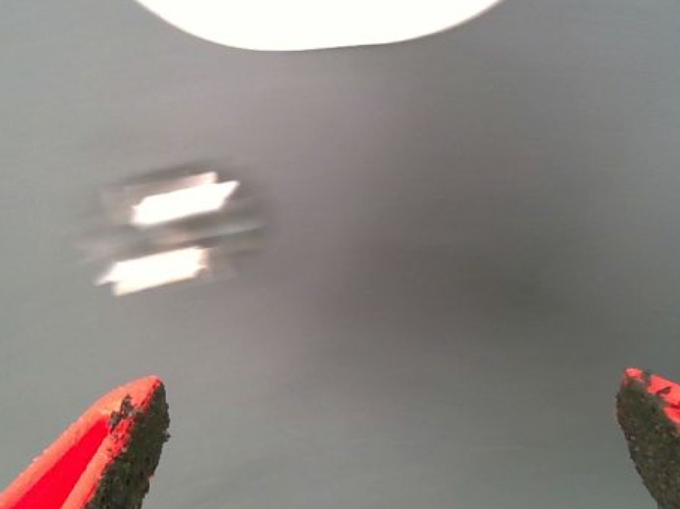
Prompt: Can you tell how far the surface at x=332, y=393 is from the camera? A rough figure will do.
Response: 25 centimeters

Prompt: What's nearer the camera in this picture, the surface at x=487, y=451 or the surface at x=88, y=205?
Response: The surface at x=88, y=205

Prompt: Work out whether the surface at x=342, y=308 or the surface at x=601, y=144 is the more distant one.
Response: The surface at x=342, y=308

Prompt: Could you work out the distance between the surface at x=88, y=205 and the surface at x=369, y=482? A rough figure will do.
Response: 18 centimeters

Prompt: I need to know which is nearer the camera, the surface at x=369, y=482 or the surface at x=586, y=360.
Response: The surface at x=586, y=360

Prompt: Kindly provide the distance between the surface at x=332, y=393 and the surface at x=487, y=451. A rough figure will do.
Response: 8 centimeters

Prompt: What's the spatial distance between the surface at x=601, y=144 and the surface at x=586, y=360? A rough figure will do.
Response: 9 centimeters

